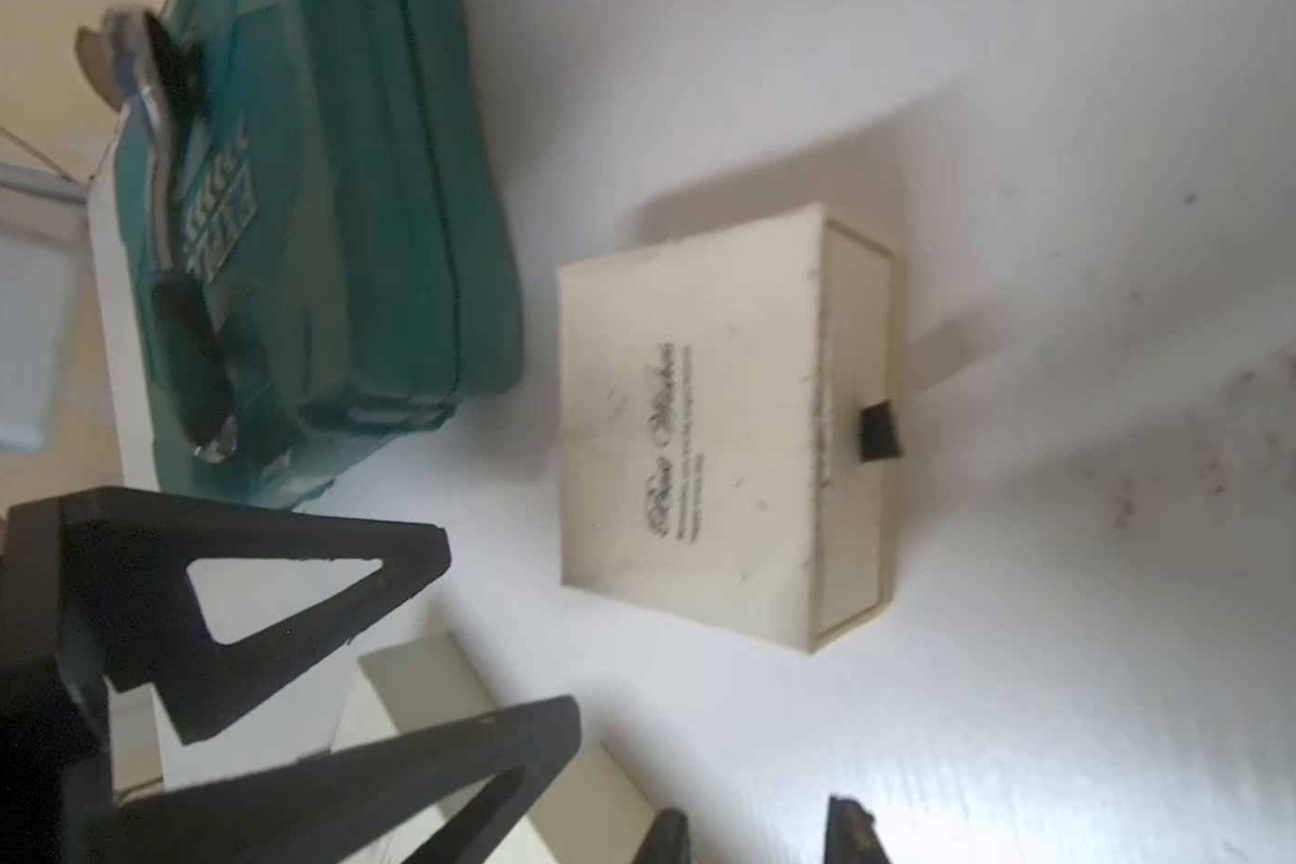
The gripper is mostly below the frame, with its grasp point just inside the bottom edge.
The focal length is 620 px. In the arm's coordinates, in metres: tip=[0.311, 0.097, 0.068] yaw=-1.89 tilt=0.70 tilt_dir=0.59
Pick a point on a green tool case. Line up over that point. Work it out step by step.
Green tool case: at (323, 279)
Where the gripper would land: (887, 715)
Offset right in the picture ≈ -0.156 m
Offset up in the picture ≈ 0.105 m
Picture right, in the arm's axes = (cos(yaw), sin(yaw)) = (cos(-1.89), sin(-1.89)) = (-0.314, -0.949)
Picture up, in the arm's axes = (-sin(yaw), cos(yaw)) = (0.949, -0.314)
Move = offset right × picture right + offset up × picture up = -0.156 × (-0.314, -0.949) + 0.105 × (0.949, -0.314) = (0.149, 0.115) m
Goal = tip + move = (0.311, 0.097) + (0.149, 0.115) = (0.460, 0.212) m
Length of the move = √(0.149² + 0.115²) = 0.188 m
Lined up before the move (within 0.02 m)? 0.188 ≥ 0.02, so no
